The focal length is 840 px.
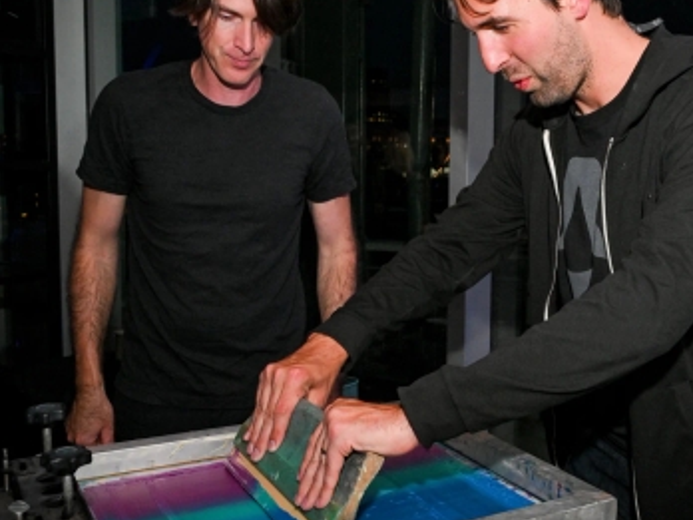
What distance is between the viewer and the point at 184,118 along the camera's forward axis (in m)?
2.03

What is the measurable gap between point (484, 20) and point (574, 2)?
142mm

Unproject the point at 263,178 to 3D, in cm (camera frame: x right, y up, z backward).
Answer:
(-19, 19, -200)

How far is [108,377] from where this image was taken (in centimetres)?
318

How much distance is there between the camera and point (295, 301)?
6.87 ft

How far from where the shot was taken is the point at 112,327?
3797mm

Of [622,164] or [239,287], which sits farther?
[239,287]

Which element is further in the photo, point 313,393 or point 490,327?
point 490,327

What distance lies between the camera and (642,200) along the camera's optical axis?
1.25 m

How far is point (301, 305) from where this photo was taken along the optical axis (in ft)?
6.97

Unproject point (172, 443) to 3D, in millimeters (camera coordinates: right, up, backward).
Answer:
(-257, -274, -1316)

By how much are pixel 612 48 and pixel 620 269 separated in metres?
0.44

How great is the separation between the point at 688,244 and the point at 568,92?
0.39 m

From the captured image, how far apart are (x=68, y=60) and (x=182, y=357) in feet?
6.94

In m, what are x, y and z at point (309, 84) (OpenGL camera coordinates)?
(-0.09, 0.45, -2.14)

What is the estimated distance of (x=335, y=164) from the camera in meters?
2.11

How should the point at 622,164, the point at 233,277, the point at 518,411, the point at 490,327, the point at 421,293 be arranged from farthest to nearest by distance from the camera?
the point at 490,327 > the point at 233,277 > the point at 421,293 > the point at 622,164 > the point at 518,411

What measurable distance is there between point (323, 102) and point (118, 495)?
1.19 meters

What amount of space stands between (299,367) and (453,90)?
4.48ft

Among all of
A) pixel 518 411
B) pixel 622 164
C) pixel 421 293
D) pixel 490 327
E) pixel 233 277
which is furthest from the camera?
pixel 490 327

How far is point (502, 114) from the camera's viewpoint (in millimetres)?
2463

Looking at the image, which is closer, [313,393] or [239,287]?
[313,393]

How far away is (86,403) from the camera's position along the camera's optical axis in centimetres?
203
